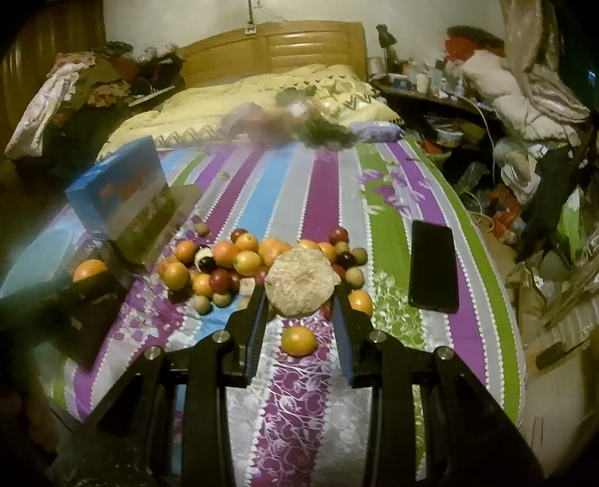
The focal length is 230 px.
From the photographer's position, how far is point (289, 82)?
105.6cm

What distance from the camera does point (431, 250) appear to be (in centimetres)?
30.1

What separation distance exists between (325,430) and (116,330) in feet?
1.040

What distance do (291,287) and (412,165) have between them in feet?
1.689

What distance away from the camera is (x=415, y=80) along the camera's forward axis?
0.929m

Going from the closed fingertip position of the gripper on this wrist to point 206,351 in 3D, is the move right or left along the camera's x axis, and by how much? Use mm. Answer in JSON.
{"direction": "left", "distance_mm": 32}

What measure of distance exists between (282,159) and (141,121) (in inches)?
39.98

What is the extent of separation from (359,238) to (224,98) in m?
1.056

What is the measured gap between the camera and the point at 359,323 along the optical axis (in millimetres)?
87

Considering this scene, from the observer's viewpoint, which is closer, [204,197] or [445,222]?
[445,222]

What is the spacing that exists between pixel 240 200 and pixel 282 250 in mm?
215

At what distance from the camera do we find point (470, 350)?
192mm

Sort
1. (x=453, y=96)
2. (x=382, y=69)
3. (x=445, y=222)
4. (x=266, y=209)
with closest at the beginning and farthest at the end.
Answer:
(x=445, y=222)
(x=266, y=209)
(x=453, y=96)
(x=382, y=69)

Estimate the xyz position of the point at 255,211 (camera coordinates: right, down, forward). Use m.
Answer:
(-0.075, -0.052, 0.427)

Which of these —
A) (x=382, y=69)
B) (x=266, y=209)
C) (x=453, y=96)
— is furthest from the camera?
(x=382, y=69)

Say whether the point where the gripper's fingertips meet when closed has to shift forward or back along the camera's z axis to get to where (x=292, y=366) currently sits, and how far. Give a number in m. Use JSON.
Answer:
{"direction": "forward", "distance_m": 0.096}

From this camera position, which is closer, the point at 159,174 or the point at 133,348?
the point at 133,348

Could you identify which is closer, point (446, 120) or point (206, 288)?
point (206, 288)

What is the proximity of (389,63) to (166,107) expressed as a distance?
5.125 ft

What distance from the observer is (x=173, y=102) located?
3.683ft

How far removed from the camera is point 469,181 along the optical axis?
990 mm

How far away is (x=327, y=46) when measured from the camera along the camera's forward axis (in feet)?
3.891

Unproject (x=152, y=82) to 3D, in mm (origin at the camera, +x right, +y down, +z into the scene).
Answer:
(-1081, -1187, 1192)

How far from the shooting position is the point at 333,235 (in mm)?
338

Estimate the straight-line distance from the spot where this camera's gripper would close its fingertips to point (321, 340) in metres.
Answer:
0.143

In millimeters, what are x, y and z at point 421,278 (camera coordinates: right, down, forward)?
(170, 53, 275)

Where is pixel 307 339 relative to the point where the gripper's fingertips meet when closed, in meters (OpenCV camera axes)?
(0.012, 0.070, 0.097)
